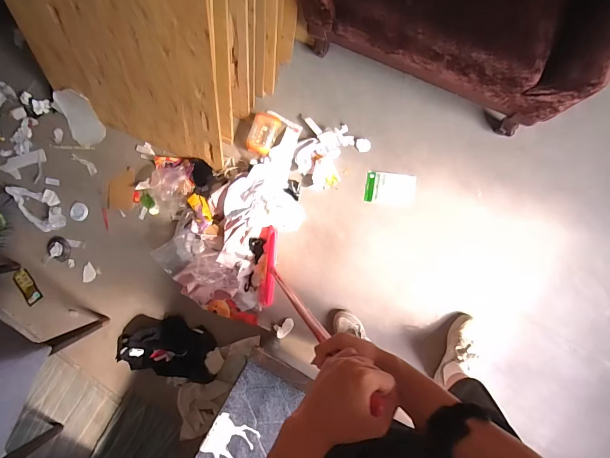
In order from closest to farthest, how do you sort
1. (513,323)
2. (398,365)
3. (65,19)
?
(398,365) → (65,19) → (513,323)

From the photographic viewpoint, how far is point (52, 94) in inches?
58.78

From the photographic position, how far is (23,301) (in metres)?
1.52

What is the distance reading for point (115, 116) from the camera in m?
1.42

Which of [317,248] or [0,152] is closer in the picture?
[317,248]

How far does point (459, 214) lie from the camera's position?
1.40 metres

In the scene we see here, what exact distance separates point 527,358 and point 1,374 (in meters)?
1.77

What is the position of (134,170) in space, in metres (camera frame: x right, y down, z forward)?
(-0.775, -0.267, 1.487)

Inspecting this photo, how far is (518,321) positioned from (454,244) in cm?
36.4

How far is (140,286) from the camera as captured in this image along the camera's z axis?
1.50 m

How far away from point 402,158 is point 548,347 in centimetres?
88.6

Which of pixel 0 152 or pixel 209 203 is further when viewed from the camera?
pixel 0 152

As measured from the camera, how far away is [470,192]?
1.39 metres

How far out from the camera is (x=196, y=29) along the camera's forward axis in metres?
0.91

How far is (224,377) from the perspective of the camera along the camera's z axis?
1378 mm

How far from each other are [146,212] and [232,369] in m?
0.77

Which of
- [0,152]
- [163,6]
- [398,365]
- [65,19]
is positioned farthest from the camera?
[0,152]

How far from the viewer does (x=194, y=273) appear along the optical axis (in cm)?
124.9

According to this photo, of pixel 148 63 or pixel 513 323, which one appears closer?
pixel 148 63

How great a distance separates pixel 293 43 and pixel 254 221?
71.7cm

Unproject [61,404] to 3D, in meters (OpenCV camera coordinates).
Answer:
(-1.127, 0.809, 1.486)

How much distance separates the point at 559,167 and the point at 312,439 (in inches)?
57.17

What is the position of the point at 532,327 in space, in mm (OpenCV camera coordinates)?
(843, 367, 1374)
